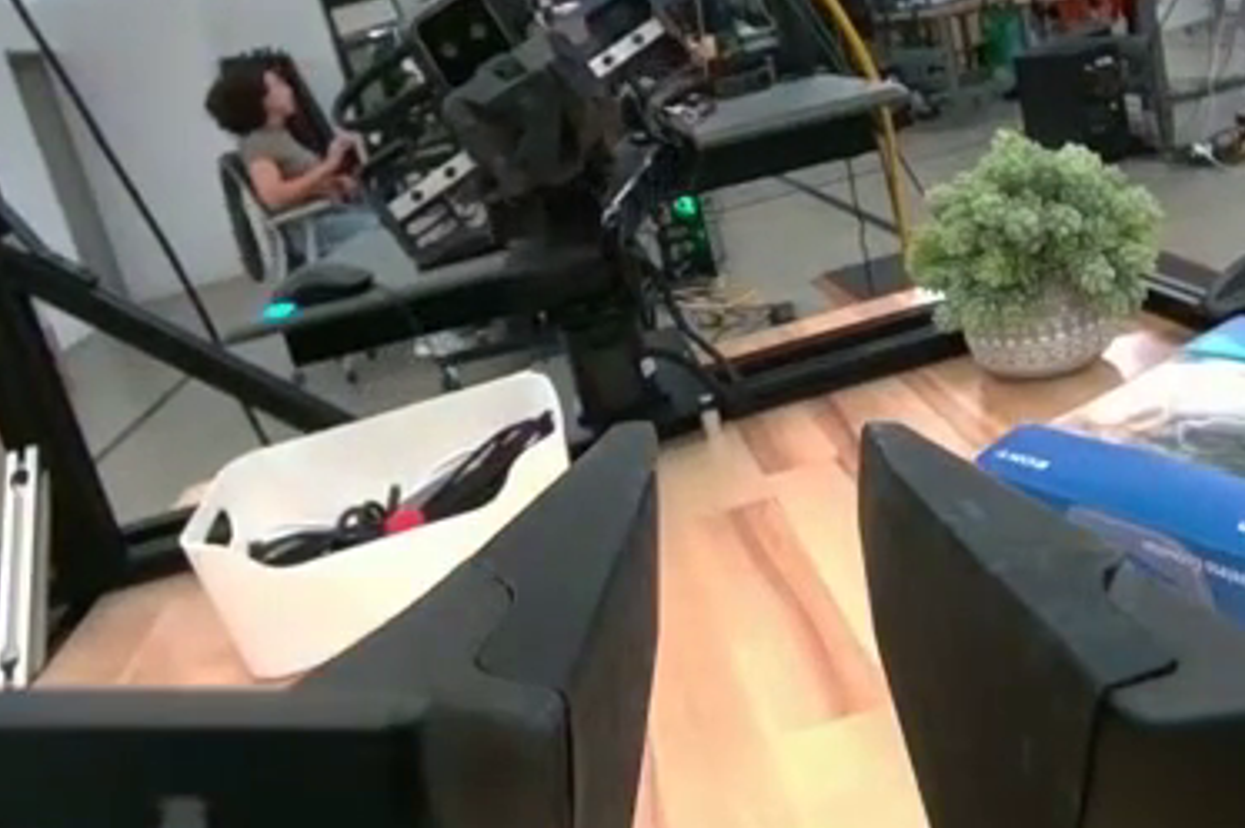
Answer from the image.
Q1. Where, left or right, would the shallow white plastic bin at x=302, y=609 be in a left-right mirrored copy of the picture? Format: JSON
A1. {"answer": "right"}

Q2. Where should a highlight box go to cover the shallow white plastic bin at x=302, y=609, left or right? Format: JSON
A2. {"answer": "left"}

